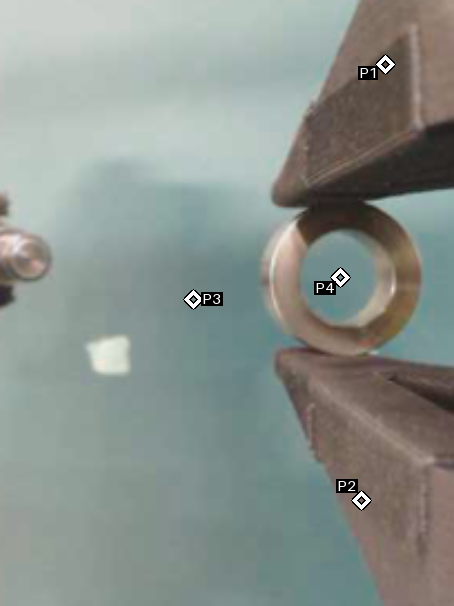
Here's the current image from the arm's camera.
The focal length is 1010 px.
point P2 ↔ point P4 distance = 18 cm
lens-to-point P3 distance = 30 cm
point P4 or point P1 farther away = point P4
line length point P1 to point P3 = 20 cm
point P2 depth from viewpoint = 11 cm
